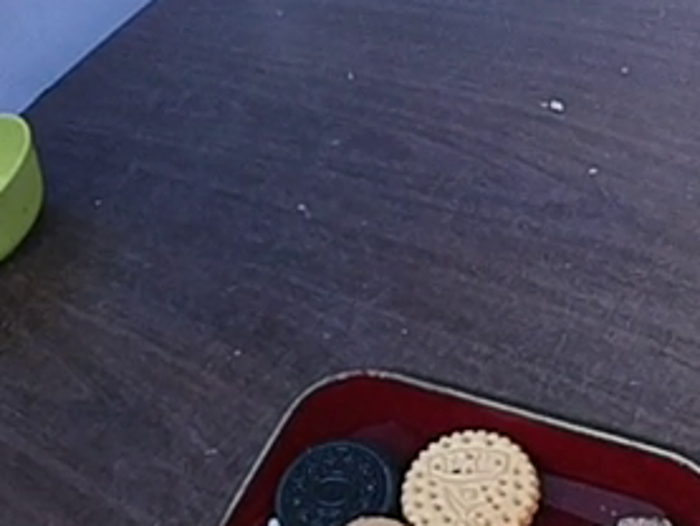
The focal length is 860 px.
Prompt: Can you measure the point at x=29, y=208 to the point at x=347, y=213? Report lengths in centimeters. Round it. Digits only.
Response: 18

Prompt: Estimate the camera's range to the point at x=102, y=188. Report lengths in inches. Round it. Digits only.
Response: 19

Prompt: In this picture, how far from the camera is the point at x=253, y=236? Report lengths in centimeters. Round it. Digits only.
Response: 42

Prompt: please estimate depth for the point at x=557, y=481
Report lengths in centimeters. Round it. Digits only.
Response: 29

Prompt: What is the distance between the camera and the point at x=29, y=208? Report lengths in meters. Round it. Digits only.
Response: 0.45

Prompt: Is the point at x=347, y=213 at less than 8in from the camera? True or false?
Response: False

